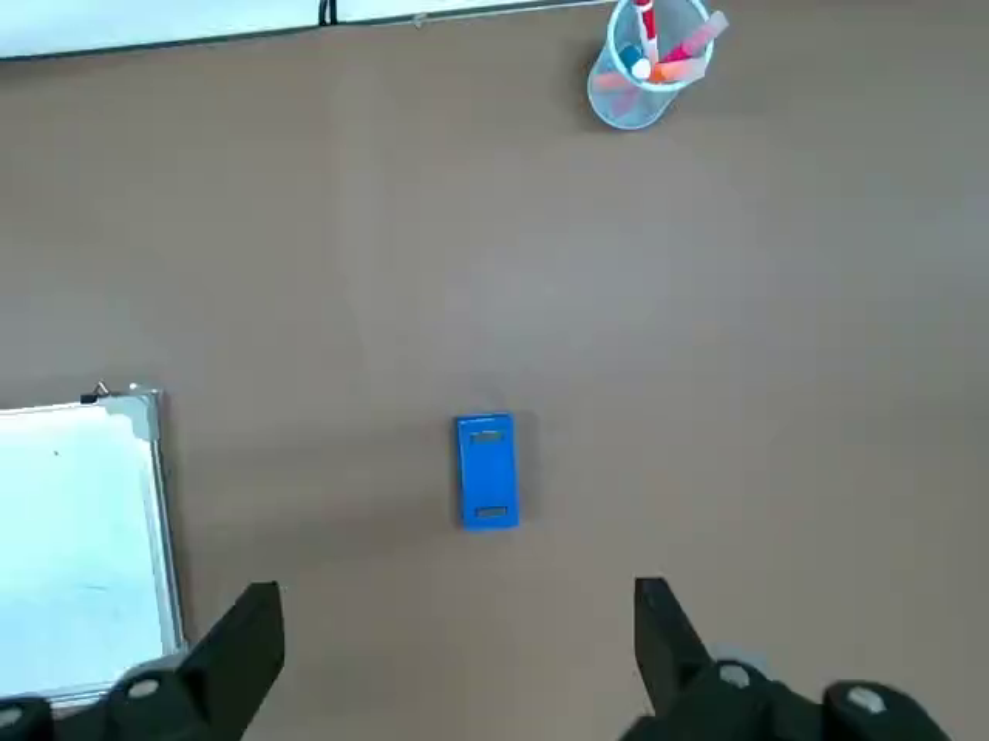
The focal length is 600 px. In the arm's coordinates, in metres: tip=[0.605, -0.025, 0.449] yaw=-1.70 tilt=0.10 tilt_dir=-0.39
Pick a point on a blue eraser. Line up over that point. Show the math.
Blue eraser: at (486, 436)
Spot straight below the gripper: (477, 425)
Gap right in the image ≈ 0.007 m
Gap up in the image ≈ -0.010 m
Image right, in the arm's axes = (cos(yaw), sin(yaw)) = (cos(-1.70), sin(-1.70)) = (-0.129, -0.992)
Image up, in the arm's axes = (-sin(yaw), cos(yaw)) = (0.992, -0.129)
Move = gap right × image right + gap up × image up = 0.007 × (-0.129, -0.992) + (-0.010) × (0.992, -0.129) = (-0.011, -0.006) m
Target = tip + move = (0.605, -0.025) + (-0.011, -0.006) = (0.594, -0.031) m
Distance to move = √((-0.011)² + (-0.006)²) = 0.013 m
Lined up to begin with (within 0.02 m)? 0.013 < 0.02, so yes
